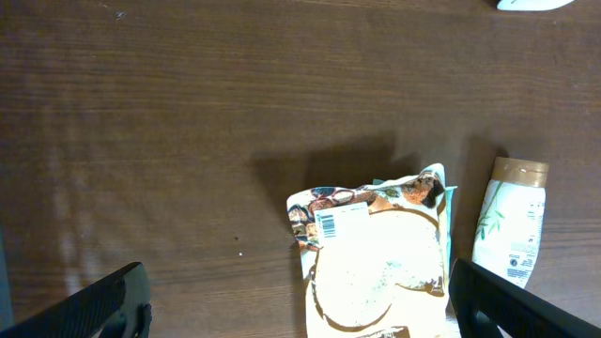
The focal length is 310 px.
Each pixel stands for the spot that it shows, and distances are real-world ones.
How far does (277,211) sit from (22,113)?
0.239 m

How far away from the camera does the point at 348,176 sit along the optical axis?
1.041ft

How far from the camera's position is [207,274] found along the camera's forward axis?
0.298 m

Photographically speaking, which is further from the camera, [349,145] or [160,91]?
[349,145]

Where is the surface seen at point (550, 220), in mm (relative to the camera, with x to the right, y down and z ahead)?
(306, 60, 368)

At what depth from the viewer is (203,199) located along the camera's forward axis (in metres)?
0.292

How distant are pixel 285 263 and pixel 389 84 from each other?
0.213 meters

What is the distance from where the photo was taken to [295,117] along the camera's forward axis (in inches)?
11.92

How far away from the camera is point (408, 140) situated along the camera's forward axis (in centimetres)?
32.6

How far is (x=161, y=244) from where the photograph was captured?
0.289 metres

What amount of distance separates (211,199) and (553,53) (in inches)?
16.46

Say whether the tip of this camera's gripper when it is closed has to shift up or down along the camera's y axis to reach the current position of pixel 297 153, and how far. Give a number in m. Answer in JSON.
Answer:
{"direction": "up", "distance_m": 0.051}

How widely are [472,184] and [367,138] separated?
138mm

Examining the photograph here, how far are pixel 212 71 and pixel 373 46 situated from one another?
16.3 cm

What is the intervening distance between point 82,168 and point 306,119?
0.691 feet

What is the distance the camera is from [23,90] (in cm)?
25.9

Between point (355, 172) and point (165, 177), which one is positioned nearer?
point (165, 177)

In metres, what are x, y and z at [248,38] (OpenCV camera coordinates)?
(-0.049, -0.126, 0.289)

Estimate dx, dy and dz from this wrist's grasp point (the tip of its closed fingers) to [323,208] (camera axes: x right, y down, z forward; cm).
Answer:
(2.2, 0.0, 18.0)

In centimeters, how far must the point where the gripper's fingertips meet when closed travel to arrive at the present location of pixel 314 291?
22.6

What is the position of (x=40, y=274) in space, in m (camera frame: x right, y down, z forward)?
(-0.233, 0.093, 0.271)

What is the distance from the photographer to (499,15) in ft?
1.098

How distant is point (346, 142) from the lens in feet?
1.030

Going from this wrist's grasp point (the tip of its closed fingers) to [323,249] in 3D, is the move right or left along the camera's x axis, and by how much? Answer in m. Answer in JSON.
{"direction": "right", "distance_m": 0.023}

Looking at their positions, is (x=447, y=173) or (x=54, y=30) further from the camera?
(x=447, y=173)
